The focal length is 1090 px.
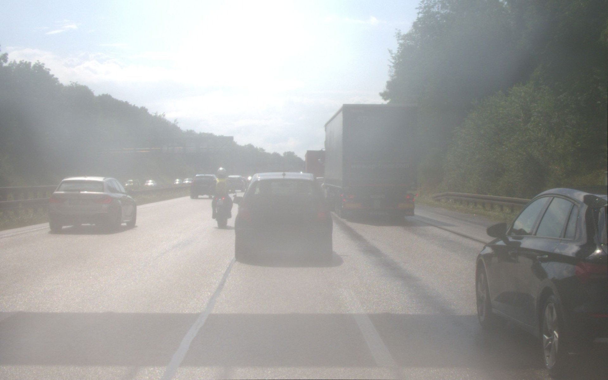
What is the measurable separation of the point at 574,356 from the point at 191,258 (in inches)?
498

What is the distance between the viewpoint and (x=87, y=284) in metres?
15.0

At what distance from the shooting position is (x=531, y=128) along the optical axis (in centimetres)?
5541

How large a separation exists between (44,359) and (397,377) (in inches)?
117

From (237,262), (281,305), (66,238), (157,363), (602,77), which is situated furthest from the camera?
(602,77)

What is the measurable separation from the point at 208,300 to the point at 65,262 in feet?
19.1

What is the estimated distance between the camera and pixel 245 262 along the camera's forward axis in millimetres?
18768

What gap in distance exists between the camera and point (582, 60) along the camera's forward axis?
161 ft

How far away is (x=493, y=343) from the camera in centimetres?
1025

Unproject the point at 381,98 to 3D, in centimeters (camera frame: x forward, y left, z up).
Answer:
(3674, -270, 294)

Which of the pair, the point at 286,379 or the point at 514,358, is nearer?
the point at 286,379

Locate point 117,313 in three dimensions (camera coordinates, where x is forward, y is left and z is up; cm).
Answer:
(1189, 202, -139)

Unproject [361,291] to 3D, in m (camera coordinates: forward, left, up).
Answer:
(14.10, -0.77, -1.36)

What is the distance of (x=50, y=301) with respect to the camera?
13000mm

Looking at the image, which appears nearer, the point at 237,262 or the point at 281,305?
the point at 281,305

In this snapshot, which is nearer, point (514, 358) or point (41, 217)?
point (514, 358)

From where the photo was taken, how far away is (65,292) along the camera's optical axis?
46.0ft

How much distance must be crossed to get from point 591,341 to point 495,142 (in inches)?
2217

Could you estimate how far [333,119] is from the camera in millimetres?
36746

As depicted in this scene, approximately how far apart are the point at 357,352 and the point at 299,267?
9.08m

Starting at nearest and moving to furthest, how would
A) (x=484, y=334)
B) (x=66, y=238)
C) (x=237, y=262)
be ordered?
1. (x=484, y=334)
2. (x=237, y=262)
3. (x=66, y=238)

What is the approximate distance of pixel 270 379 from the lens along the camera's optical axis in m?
8.08

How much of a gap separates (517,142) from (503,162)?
1694 millimetres
